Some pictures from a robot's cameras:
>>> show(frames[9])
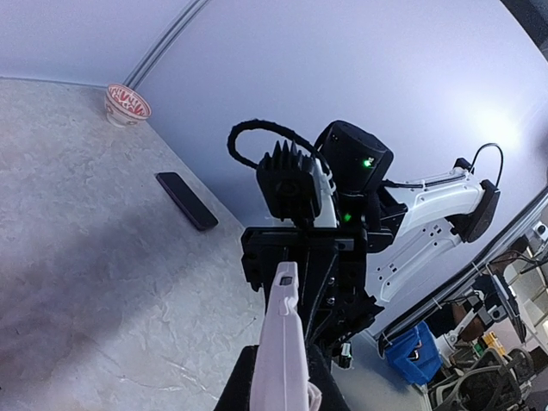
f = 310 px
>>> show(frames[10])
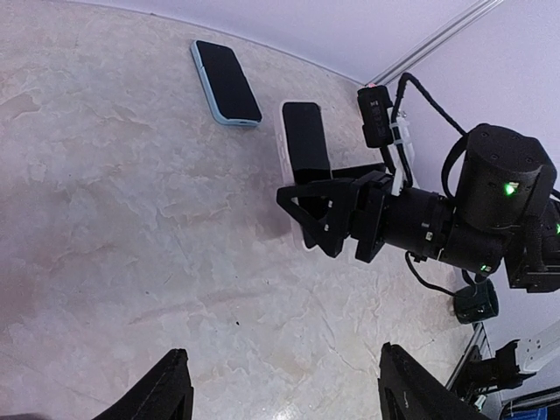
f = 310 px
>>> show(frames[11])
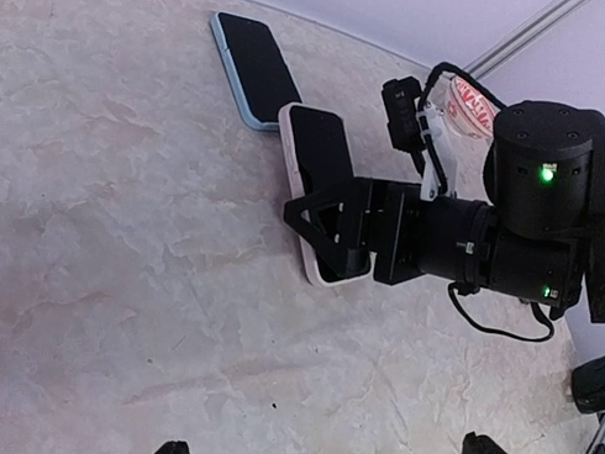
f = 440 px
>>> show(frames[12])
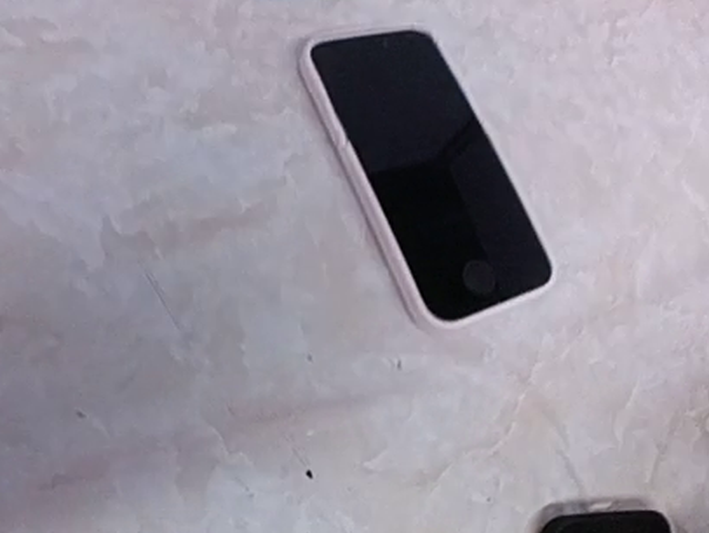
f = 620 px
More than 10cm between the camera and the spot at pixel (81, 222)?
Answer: Yes.
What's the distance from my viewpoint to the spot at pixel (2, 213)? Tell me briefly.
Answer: Approximately 21.9cm.
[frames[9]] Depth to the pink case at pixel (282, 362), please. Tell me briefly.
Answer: About 7.3cm from the camera.
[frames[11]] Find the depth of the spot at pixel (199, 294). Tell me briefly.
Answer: Depth: 27.7cm.
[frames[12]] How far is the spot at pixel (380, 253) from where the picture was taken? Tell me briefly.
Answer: Looks like 26.3cm.
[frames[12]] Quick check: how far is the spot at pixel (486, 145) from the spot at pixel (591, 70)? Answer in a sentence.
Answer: I get 12.9cm.
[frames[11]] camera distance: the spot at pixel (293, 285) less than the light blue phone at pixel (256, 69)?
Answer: Yes.
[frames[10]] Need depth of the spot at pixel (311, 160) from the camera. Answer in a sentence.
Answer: The camera is 27.2cm from the spot at pixel (311, 160).
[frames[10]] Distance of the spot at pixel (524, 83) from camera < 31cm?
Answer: No.
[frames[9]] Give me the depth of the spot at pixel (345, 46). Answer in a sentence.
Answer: That's 64.8cm.
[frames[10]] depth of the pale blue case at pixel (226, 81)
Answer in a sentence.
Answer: I'd say 38.7cm.
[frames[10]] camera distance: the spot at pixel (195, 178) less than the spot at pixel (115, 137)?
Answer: No.
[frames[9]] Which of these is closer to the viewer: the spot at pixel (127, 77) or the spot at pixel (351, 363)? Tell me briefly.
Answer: The spot at pixel (351, 363).
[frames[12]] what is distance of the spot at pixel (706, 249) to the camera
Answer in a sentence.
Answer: It's roughly 33.5cm from the lens.
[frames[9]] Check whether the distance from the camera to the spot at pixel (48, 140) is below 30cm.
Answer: No.
